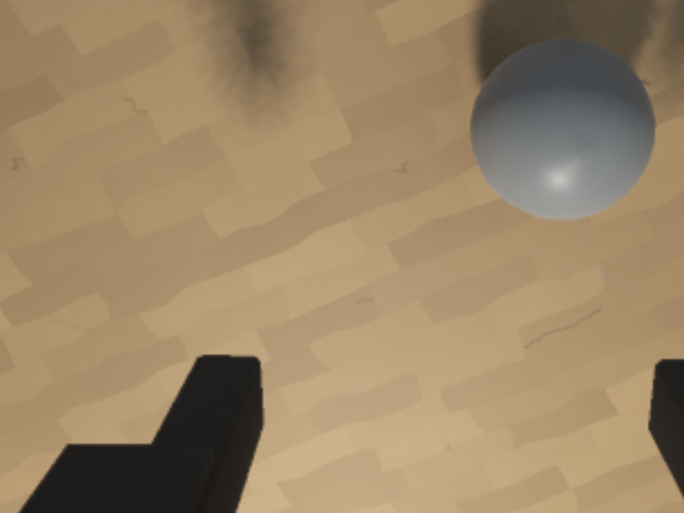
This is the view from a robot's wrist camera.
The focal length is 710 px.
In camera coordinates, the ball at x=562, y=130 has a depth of 14.3 centimetres.
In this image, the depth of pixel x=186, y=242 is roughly 20.4 centimetres.
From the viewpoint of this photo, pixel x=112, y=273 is 20.9 centimetres away.
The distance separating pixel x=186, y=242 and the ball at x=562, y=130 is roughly 11.0 centimetres.
